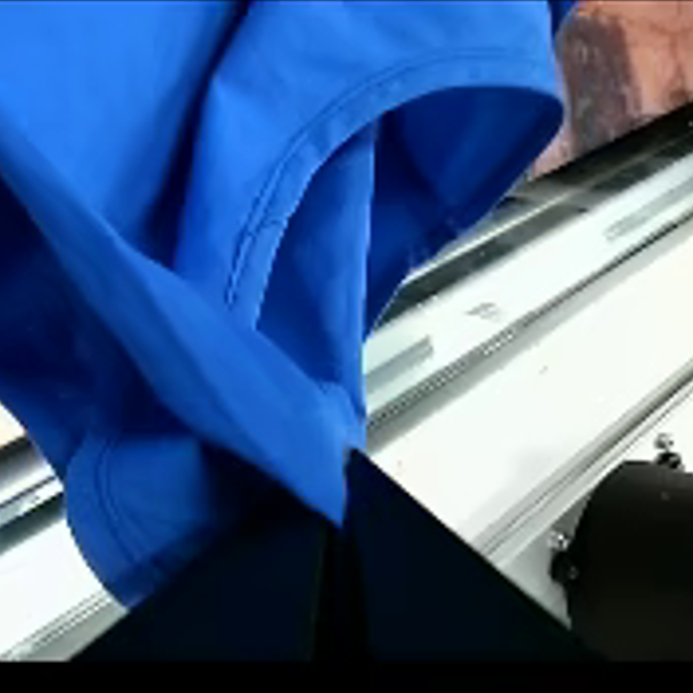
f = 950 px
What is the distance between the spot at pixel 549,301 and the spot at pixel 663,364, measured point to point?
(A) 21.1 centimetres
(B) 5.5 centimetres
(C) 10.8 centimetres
(C)
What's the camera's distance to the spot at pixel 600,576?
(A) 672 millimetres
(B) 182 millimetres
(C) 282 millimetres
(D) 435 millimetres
(D)
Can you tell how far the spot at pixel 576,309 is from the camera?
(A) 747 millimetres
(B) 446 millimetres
(B)
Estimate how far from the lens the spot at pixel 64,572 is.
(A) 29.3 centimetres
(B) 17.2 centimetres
(A)
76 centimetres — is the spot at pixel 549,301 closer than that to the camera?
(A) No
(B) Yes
(B)
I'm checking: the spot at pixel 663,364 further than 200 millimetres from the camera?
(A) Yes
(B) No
(A)
